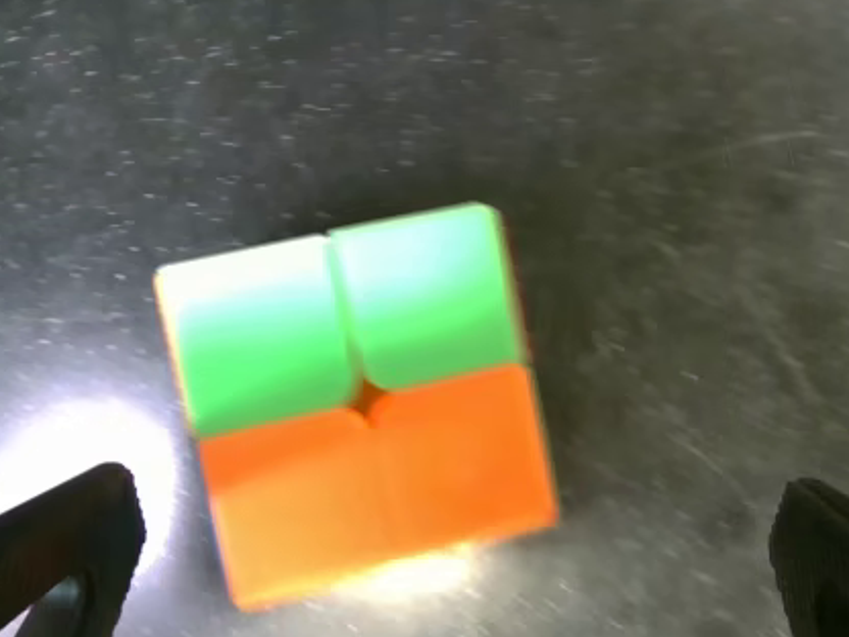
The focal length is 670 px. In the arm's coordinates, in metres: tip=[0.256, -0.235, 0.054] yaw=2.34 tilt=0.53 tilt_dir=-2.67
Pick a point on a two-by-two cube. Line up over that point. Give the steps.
Two-by-two cube: pixel (362, 397)
Going straight down, the gripper lands at: (459, 484)
Gap right in the picture ≈ -0.014 m
Gap up in the picture ≈ 0.012 m
Picture right, in the arm's axes = (cos(yaw), sin(yaw)) = (cos(2.34), sin(2.34)) = (-0.696, 0.718)
Picture up, in the arm's axes = (-sin(yaw), cos(yaw)) = (-0.718, -0.696)
Move = gap right × picture right + gap up × picture up = -0.014 × (-0.696, 0.718) + 0.012 × (-0.718, -0.696) = (0.001, -0.018) m
New position = tip + move = (0.256, -0.235) + (0.001, -0.018) = (0.257, -0.253) m
Distance to move = √(0.001² + (-0.018)²) = 0.018 m
Already lined up (within 0.02 m)? 0.018 < 0.02, so yes
